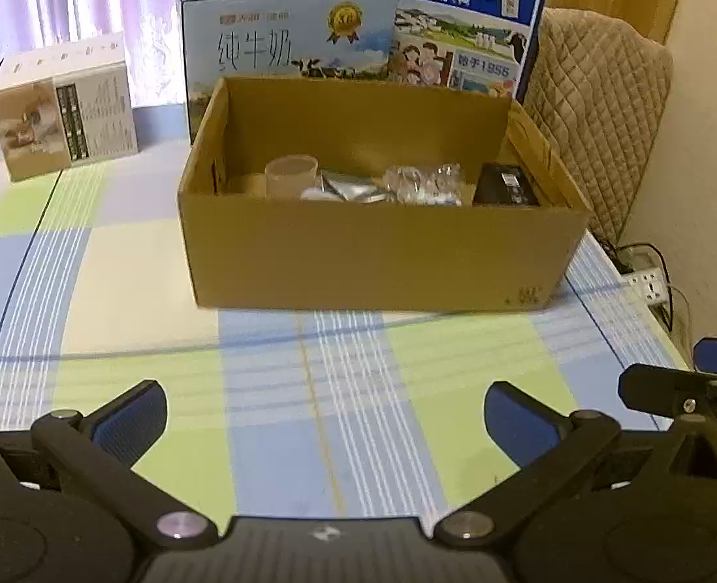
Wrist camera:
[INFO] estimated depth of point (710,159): 75.5 centimeters
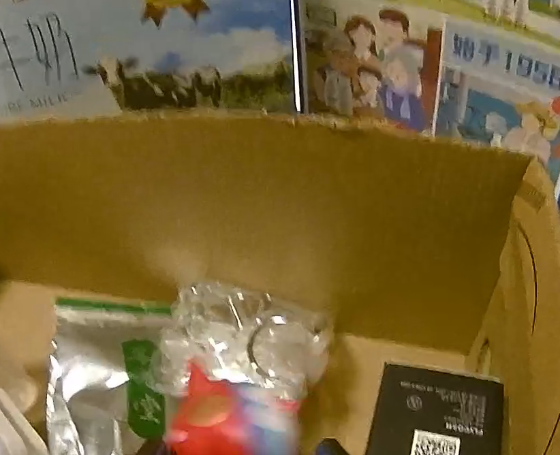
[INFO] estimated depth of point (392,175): 19.2 centimeters
